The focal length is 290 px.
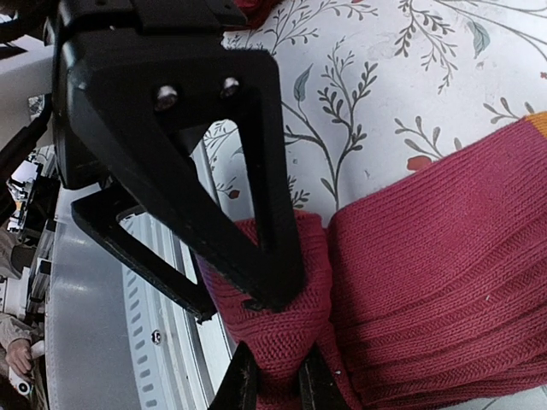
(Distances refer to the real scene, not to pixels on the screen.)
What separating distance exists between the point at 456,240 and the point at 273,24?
0.697 ft

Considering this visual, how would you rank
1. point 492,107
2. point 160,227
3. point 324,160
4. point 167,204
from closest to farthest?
point 167,204 < point 492,107 < point 324,160 < point 160,227

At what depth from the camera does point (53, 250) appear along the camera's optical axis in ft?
1.643

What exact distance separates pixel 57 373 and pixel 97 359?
0.775 ft

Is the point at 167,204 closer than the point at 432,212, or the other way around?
the point at 167,204

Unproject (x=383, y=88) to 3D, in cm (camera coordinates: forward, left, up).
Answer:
(12.7, -5.3, 5.6)

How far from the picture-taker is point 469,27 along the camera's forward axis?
0.340 ft

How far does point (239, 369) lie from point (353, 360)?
0.048 m

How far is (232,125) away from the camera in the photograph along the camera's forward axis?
0.634 ft

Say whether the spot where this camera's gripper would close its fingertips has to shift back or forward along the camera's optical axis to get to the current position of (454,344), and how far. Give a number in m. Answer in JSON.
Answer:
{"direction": "back", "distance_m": 0.019}

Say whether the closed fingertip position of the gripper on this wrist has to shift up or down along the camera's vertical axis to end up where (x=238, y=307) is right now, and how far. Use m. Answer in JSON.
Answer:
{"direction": "up", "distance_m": 0.019}

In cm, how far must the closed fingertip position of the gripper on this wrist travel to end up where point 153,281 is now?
5.5

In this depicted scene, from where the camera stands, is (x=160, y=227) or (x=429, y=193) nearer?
(x=429, y=193)

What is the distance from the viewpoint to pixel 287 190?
9.1 centimetres

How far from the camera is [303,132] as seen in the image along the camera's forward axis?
150 millimetres

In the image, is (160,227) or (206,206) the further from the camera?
(160,227)

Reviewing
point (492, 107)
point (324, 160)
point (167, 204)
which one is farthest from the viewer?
point (324, 160)

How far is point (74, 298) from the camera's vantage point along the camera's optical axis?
315 mm

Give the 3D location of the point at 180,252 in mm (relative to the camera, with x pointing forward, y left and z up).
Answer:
(187, 63, -33)

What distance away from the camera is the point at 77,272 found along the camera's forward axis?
0.331 m

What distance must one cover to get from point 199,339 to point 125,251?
7.9 cm

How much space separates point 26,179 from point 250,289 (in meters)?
3.915

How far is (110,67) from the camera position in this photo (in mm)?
53

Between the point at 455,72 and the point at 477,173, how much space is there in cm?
5.4

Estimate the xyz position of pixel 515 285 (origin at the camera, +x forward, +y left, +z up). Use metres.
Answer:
(0.067, -0.075, -0.026)

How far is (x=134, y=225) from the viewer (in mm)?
238

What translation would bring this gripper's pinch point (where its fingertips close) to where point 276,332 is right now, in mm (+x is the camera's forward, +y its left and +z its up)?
(-14, 1, 14)
